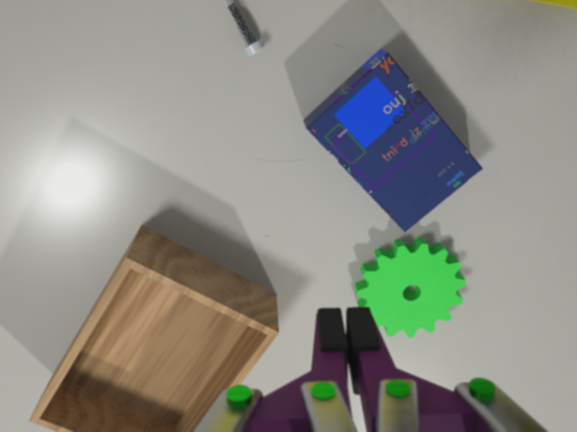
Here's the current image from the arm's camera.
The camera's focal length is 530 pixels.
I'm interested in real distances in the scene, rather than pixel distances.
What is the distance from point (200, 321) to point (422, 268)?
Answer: Approx. 0.11 m
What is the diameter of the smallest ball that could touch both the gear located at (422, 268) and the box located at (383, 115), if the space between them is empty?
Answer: Approx. 0.01 m
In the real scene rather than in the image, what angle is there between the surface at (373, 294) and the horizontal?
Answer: Approx. 0°
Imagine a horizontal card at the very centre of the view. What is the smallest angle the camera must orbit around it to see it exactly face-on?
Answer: Approx. 24°
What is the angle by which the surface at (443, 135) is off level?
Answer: Approx. 0°
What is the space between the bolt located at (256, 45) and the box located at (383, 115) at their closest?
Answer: Approx. 0.03 m
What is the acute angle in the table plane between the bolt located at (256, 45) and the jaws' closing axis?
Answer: Approx. 63°
